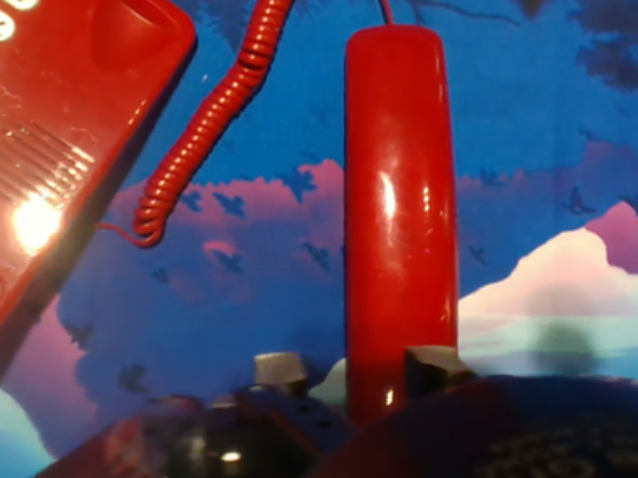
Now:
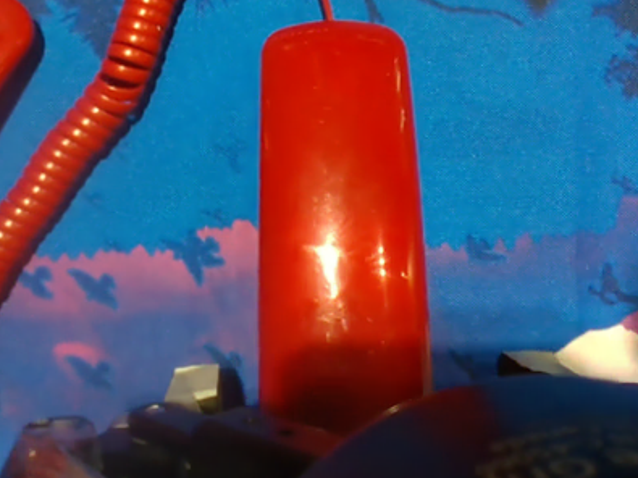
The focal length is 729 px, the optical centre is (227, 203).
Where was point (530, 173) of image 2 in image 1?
[524, 127]
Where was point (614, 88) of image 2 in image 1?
[581, 68]
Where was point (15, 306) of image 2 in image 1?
[178, 216]
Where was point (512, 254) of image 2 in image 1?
[511, 182]
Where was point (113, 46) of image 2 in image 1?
[246, 42]
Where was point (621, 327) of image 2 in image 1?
[583, 229]
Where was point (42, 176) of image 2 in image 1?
[200, 129]
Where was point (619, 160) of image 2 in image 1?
[584, 118]
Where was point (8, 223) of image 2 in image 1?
[178, 160]
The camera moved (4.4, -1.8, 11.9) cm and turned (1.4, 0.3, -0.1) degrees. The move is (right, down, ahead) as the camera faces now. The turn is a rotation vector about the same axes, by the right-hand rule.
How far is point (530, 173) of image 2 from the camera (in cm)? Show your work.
In image 1: (524, 127)
Lens distortion: small
Without the rotation = (524, 127) rotated by (-1.4, -0.3, 0.1) degrees = (519, 146)
Shift in y = 146 - 173 = -27 px
Pixels from centre = 146 - 203 = -57 px
Depth = (focal length · move down - pixels from centre · move ahead) / shift = (729 · (-1.8) - (-57) · 11.9) / (-27) = (-1312.2 - (-678.3)) / (-27) = -633.9 / (-27) = 23.5 cm
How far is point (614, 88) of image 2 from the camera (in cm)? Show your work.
In image 1: (581, 68)
Lens distortion: small
Without the rotation = (581, 68) rotated by (-1.4, -0.3, 0.1) degrees = (575, 87)
Shift in x = 575 - 614 = -39 px
Pixels from centre = 575 - 227 = 348 px
Depth = (focal length · move right - pixels from centre · move ahead) / shift = (729 · 4.4 - 348 · 11.9) / (-39) = (3207.6 - 4141.2) / (-39) = -933.6 / (-39) = 23.9 cm
